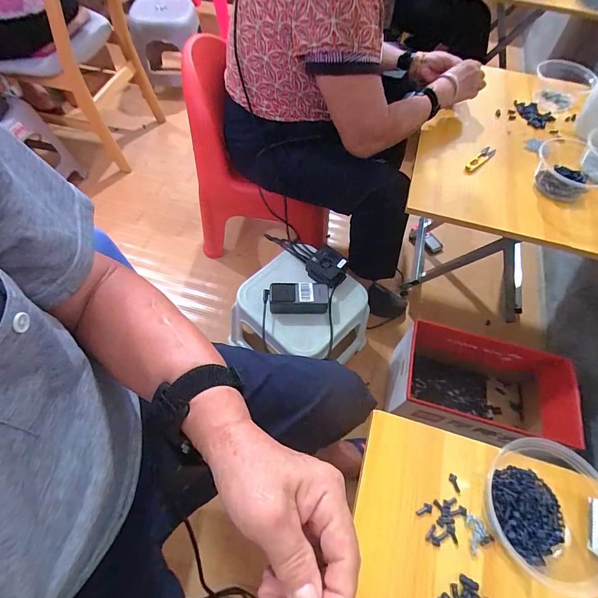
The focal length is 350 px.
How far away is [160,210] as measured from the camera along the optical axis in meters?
1.403

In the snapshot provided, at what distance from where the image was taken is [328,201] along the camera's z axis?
35.18 inches

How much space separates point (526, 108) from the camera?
84.3 cm

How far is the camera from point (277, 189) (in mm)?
947

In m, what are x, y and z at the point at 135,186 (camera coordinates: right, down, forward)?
(-0.695, -0.477, 1.476)

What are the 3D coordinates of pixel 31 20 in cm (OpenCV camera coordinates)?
(-81.1, -84.4, 105.6)

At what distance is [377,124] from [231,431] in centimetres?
71.8

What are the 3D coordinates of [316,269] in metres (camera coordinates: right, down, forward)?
(0.042, -0.070, 0.838)

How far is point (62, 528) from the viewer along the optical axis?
259 mm

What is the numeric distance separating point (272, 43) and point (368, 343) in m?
0.787

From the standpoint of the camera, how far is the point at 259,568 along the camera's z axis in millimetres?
694

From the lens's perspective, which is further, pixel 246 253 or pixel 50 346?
pixel 246 253

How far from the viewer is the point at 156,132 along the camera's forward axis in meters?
1.592

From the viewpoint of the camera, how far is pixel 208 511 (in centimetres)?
80.2

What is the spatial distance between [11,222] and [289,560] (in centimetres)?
27.1

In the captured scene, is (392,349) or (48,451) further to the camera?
(392,349)

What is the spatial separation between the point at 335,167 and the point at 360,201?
10.1 centimetres

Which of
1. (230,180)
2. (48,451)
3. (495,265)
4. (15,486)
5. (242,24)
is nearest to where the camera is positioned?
(15,486)

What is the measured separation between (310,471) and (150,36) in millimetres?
2112

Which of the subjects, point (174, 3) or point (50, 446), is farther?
point (174, 3)

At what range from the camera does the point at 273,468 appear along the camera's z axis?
226 millimetres

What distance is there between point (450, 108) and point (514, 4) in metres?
1.029

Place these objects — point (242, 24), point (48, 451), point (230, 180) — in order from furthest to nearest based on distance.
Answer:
point (230, 180) > point (242, 24) > point (48, 451)
